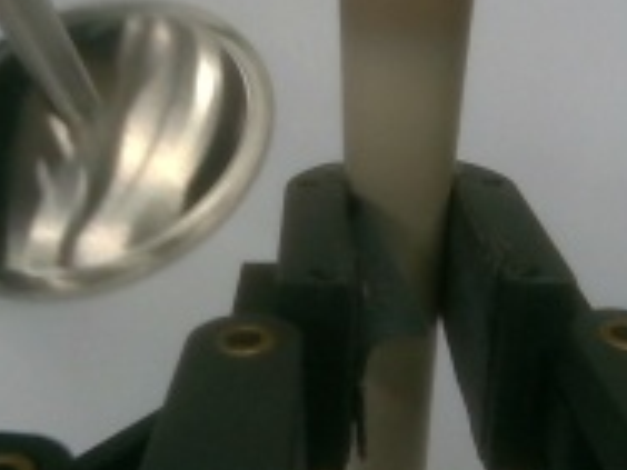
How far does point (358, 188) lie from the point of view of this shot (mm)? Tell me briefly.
Maybe 92 millimeters.

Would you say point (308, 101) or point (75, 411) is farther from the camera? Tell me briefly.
Point (308, 101) sits farther back.

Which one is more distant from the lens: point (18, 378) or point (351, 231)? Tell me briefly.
Point (18, 378), by depth.

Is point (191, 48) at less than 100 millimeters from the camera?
no

